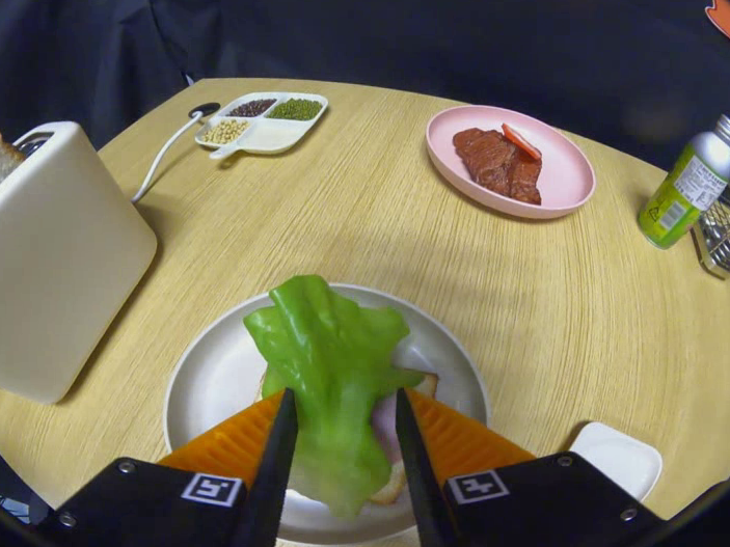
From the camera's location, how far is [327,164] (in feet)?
1.216

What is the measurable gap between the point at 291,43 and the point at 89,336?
0.730 m

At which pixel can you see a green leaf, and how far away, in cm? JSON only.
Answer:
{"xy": [332, 367], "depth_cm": 14.6}

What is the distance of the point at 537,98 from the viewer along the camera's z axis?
0.458 metres

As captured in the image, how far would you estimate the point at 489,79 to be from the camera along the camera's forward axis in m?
0.471

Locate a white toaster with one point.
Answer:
(36, 273)

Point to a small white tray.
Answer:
[616, 458]

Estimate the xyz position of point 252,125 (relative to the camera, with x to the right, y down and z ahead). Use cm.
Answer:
(-14.7, -22.5, 39.4)

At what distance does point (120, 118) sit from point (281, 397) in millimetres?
963

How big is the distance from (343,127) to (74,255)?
1.207 feet

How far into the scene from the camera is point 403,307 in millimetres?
227

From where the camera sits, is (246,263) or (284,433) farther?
(246,263)

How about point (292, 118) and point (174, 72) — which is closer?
point (292, 118)

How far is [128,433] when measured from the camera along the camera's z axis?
0.624 feet

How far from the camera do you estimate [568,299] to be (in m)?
0.262

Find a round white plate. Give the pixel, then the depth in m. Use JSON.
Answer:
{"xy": [207, 379], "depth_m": 0.209}

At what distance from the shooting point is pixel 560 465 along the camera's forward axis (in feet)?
0.220

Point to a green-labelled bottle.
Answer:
(685,181)

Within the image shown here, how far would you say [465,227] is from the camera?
0.311 meters

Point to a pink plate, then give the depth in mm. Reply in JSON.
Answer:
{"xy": [566, 181], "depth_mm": 340}

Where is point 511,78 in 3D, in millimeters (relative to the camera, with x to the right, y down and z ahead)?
(257, -375, 450)

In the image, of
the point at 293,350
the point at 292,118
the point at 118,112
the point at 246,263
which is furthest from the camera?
the point at 118,112

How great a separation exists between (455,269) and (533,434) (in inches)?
6.64
